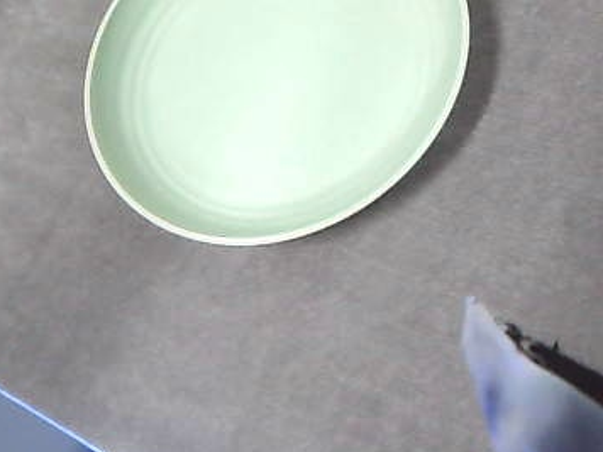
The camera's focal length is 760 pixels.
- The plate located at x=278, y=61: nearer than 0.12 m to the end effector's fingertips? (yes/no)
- No.
